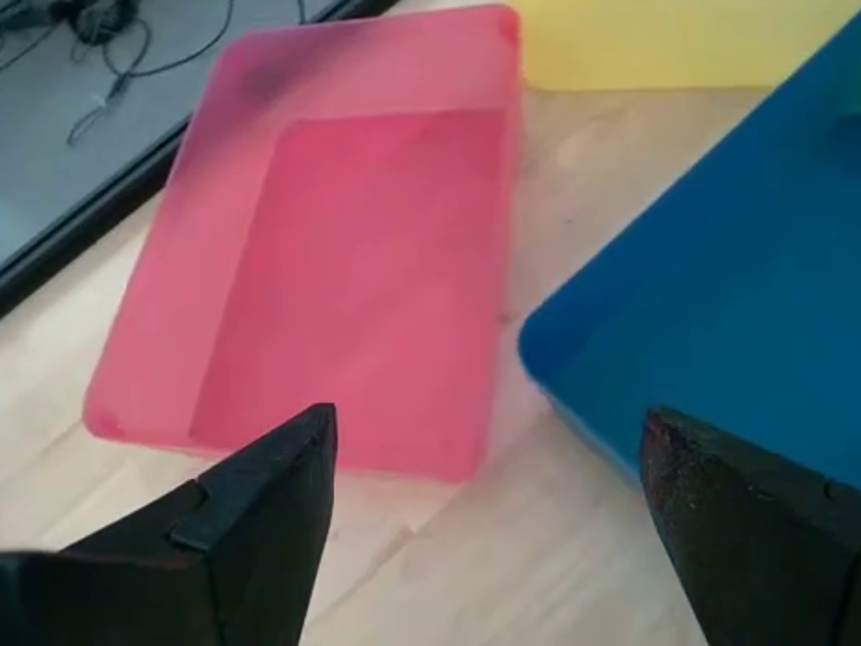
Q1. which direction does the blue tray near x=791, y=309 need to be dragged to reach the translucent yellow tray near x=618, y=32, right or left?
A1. Left

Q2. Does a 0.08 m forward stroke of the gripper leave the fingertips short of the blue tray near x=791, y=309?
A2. Yes

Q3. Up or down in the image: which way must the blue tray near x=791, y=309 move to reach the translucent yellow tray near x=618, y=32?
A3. Up

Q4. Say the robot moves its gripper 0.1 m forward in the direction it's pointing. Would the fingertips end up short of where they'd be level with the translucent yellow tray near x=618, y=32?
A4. Yes

